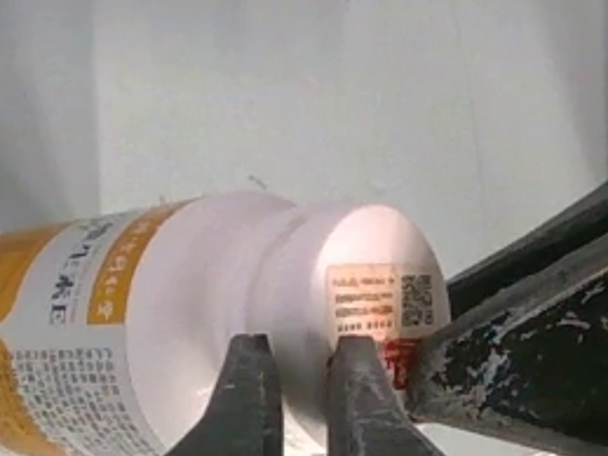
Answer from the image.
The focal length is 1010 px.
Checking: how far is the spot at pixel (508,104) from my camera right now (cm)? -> around 39.7 centimeters
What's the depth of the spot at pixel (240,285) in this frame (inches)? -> around 6.1 inches
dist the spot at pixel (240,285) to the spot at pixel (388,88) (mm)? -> around 197 millimeters
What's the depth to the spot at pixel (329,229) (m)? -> around 0.151 meters
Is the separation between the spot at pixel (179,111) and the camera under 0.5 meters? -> yes
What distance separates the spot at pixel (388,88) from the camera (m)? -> around 0.340 meters
